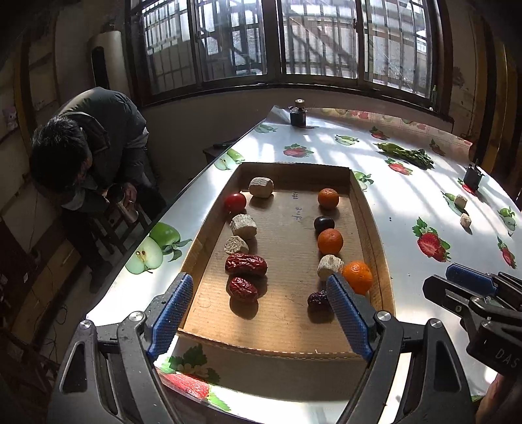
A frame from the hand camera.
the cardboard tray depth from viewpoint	172 mm
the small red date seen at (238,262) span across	21 mm
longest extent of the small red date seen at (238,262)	43 mm
